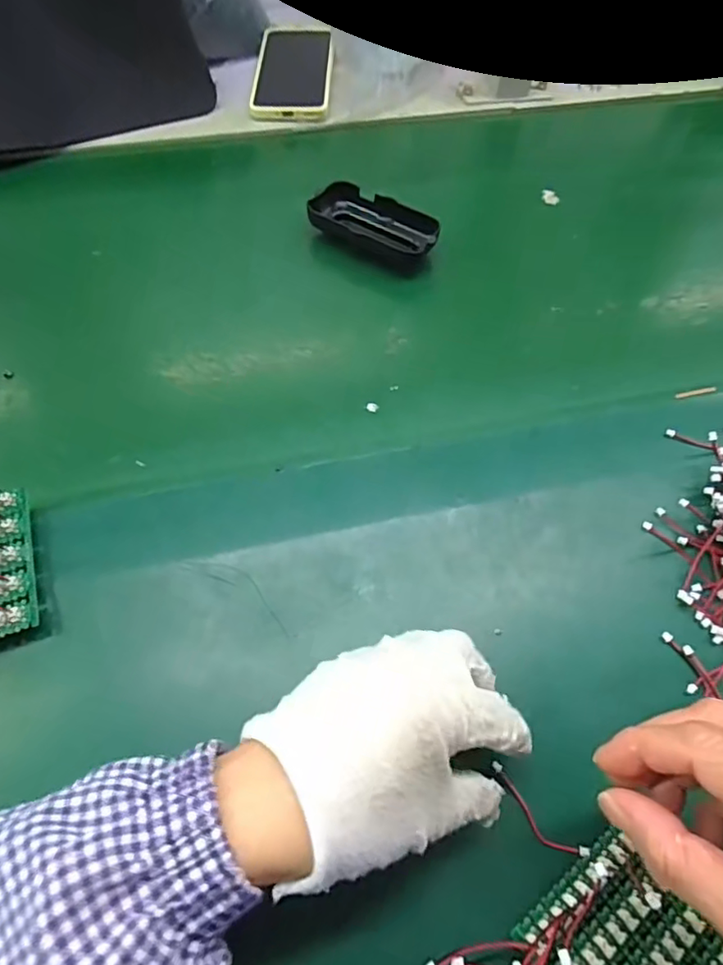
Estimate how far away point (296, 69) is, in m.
0.587
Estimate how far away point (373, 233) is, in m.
0.465
